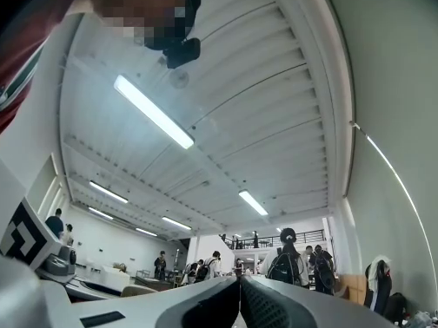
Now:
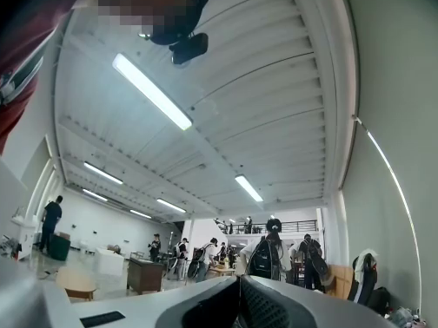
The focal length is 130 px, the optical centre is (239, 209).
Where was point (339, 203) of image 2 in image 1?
[345, 211]
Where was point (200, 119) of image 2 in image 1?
[201, 137]
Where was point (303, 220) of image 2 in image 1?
[310, 231]
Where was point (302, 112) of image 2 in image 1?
[301, 123]
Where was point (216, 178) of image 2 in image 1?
[220, 194]
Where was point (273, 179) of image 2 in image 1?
[276, 192]
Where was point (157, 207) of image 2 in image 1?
[163, 225]
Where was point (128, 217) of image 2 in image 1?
[133, 235]
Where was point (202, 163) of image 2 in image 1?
[206, 180]
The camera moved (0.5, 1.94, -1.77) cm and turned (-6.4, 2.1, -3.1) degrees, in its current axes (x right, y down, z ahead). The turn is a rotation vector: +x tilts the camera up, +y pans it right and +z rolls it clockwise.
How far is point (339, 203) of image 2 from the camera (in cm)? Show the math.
Match in image 1: (345, 211)
Lens distortion: too large to triangulate
Depth by eye ≈ 250.0 cm
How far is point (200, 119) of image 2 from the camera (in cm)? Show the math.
Match in image 1: (201, 137)
Lens distortion: too large to triangulate
Depth by eye ≈ 183.0 cm
